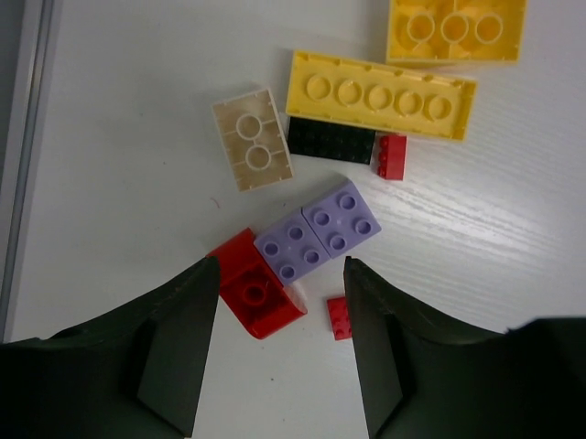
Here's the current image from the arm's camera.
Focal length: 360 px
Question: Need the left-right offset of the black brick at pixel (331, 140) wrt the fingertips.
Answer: Maybe 2.7 centimetres right.

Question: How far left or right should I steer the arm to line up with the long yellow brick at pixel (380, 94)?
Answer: 5.1 centimetres right, more or less.

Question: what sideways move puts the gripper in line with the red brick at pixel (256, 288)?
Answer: Close to 1.5 centimetres left.

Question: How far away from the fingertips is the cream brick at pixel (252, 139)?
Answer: Around 7.0 centimetres to the cream brick at pixel (252, 139).

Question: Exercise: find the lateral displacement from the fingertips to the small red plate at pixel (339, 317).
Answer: 3.3 centimetres right, more or less.

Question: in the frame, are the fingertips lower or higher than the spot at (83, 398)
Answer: In the frame, the fingertips appear higher than the spot at (83, 398).

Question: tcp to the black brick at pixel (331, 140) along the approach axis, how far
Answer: 7.8 centimetres forward.

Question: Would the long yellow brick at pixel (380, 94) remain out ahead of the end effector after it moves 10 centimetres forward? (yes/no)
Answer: no

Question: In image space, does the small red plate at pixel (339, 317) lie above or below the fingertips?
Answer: The small red plate at pixel (339, 317) appears below the fingertips in the picture.

